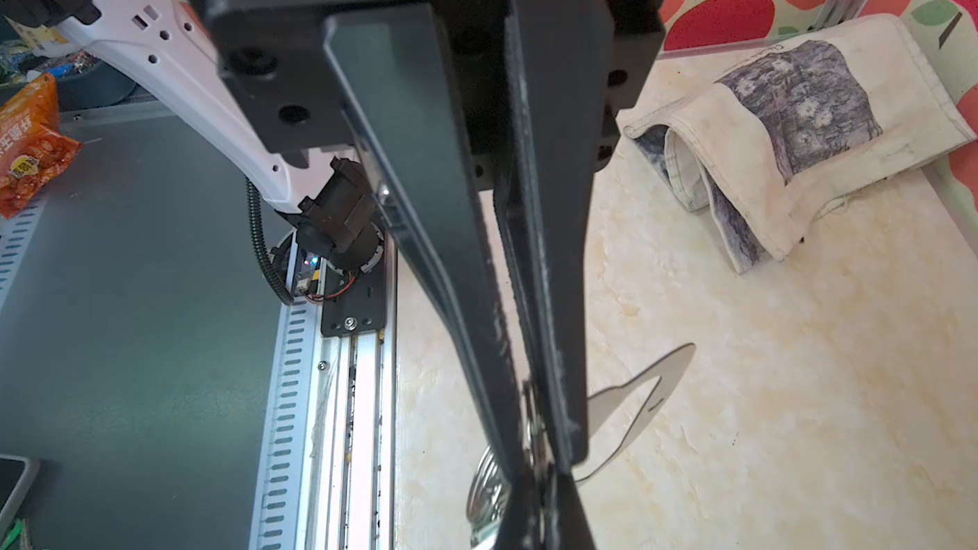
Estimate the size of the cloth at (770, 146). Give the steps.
Real size ~ 35.2 cm
Edge pixels: (681, 202), (921, 52)
Size in the image = sqrt((921 - 681)**2 + (202 - 52)**2) = 283 px
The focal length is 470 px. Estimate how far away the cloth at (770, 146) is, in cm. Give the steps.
Distance = focal length * real size / size in the image = 470 * 35.2 / 283 = 58.5 cm
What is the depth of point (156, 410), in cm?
50.2
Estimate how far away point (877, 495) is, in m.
0.453
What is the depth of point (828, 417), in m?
0.487
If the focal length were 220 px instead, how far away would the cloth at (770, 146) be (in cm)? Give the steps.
Distance = focal length * real size / size in the image = 220 * 35.2 / 283 = 27.4 cm
